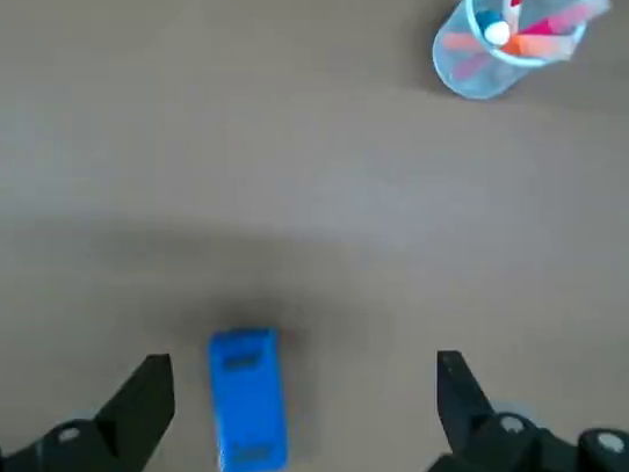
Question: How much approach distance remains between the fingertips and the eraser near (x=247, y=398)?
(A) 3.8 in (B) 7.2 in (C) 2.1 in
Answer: (B) 7.2 in

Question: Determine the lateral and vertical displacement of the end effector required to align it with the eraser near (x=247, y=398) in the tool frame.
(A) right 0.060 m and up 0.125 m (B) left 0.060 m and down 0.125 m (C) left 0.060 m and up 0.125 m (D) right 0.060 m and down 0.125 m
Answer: (B) left 0.060 m and down 0.125 m

